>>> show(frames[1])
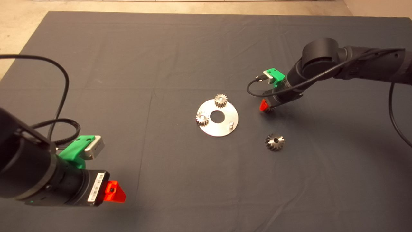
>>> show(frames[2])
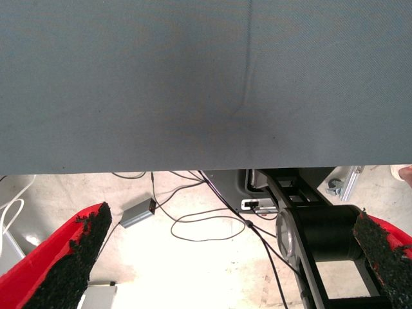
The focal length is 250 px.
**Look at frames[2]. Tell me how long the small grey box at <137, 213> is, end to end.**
0.22 m

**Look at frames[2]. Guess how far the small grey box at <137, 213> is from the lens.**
1.35 m

